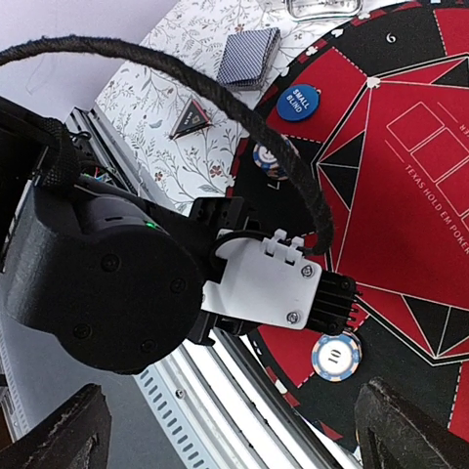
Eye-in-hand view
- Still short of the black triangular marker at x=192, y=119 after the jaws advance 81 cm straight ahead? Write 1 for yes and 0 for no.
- 0
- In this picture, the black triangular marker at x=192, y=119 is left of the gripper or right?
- Confirmed: left.
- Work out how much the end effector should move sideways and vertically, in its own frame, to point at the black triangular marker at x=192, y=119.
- Move 4.5 cm left and 4.3 cm up.
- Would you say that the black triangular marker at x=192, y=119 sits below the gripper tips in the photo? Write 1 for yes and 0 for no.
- 0.
